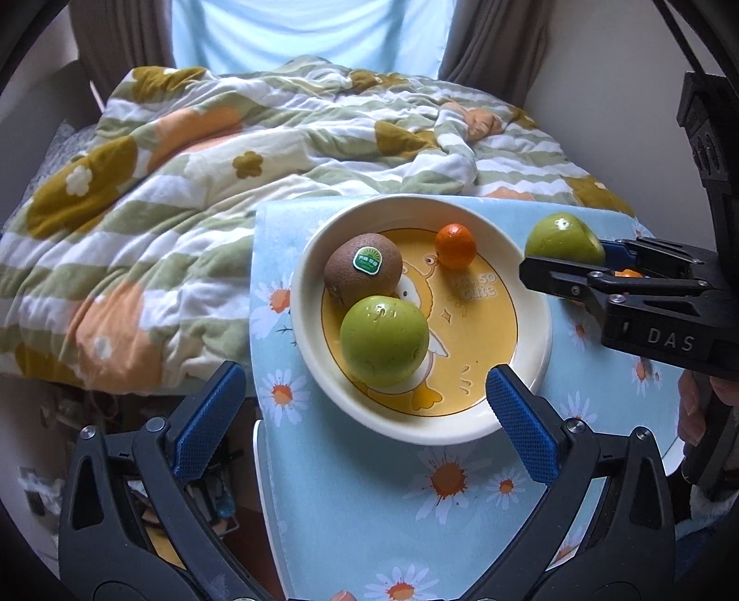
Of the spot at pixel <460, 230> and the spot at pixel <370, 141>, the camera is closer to the spot at pixel <460, 230>.
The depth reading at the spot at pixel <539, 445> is 2.5 in.
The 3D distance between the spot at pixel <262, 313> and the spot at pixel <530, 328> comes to 8.4 in.
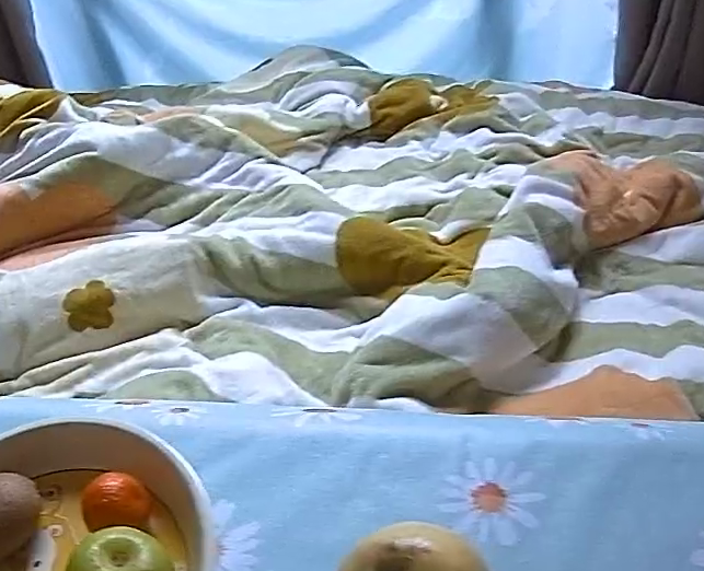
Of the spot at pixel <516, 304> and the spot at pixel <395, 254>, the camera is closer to the spot at pixel <516, 304>.
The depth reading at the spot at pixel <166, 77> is 60.2 in.
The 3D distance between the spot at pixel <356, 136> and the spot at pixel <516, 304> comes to 22.0 in.
